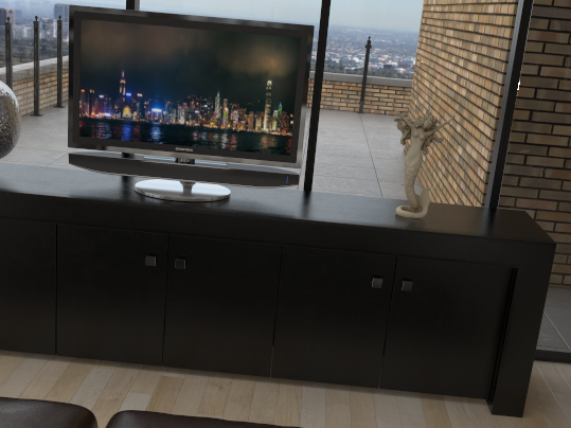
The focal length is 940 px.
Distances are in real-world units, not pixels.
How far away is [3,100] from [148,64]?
0.62 meters

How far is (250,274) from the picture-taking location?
383 cm

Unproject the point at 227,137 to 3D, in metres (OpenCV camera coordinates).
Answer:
(-0.24, -0.31, 3.94)

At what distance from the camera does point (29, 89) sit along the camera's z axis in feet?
14.5

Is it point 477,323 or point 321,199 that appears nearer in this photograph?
point 477,323

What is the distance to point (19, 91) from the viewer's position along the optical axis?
4434 millimetres

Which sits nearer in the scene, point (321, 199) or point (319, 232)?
point (319, 232)

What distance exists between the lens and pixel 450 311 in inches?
151

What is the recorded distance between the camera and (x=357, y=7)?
4296 millimetres

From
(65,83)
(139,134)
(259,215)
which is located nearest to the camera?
(259,215)

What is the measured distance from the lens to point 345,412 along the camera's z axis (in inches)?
146

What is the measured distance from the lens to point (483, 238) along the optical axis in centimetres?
367

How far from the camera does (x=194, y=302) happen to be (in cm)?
387

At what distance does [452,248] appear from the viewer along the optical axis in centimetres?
368

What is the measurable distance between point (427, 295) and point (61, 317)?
1.53 m

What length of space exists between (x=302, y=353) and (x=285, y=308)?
0.68 feet

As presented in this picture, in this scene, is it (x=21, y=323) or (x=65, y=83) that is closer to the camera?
(x=21, y=323)

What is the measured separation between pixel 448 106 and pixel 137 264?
1.59m

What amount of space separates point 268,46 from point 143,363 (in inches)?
55.2

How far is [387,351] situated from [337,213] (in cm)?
61

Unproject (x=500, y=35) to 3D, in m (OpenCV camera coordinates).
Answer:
(0.94, -0.77, 4.29)

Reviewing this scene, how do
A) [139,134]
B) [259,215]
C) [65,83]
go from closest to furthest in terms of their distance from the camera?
[259,215], [139,134], [65,83]

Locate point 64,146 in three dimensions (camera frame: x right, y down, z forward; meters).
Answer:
(-1.05, -0.31, 4.47)
